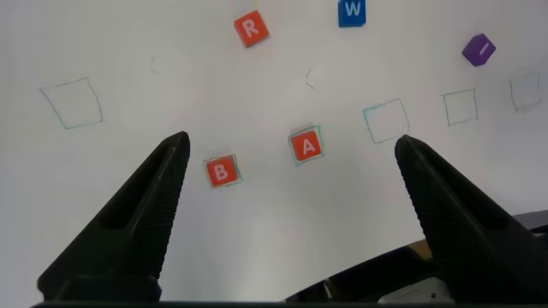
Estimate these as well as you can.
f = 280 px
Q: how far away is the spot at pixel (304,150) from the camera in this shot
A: 0.343 m
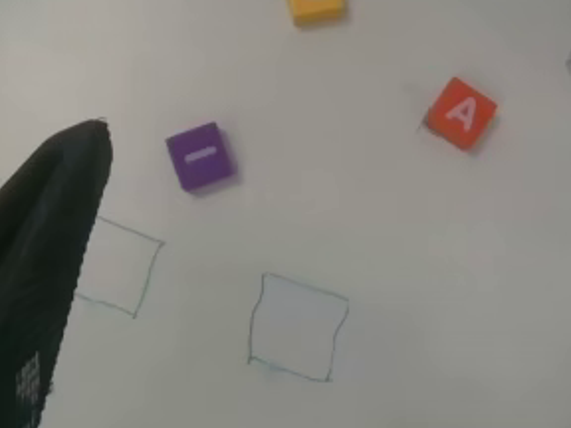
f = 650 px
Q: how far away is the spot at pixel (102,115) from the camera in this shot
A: 0.368 m
